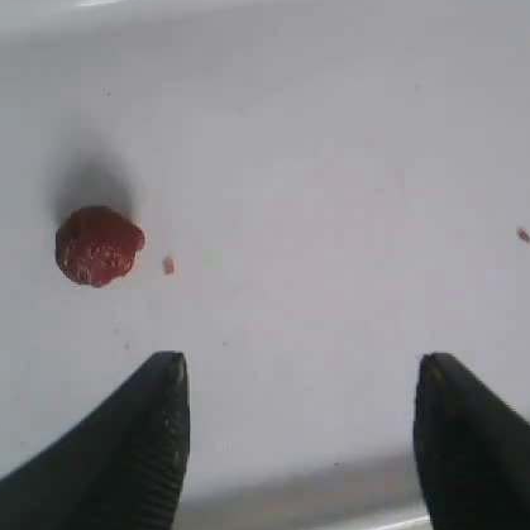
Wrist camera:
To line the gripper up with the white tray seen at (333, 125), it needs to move 13 millimetres to the right.
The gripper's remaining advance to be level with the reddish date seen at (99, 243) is 69 millimetres.
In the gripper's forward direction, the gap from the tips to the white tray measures 109 millimetres.
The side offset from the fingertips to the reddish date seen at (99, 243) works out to 58 millimetres to the left.
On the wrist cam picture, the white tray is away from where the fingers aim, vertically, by 29 millimetres up.
